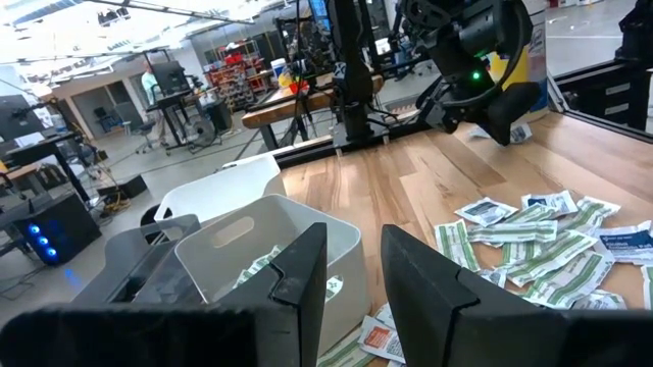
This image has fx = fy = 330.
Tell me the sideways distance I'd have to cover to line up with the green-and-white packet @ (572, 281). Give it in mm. 183 to the right
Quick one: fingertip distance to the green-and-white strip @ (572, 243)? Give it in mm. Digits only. 280
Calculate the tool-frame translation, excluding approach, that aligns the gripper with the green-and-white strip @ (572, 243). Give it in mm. 208 to the right, 92 down
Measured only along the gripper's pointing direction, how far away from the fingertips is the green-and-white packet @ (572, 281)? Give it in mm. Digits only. 123
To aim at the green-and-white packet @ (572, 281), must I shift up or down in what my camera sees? down
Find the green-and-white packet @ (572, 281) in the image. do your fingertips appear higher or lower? higher
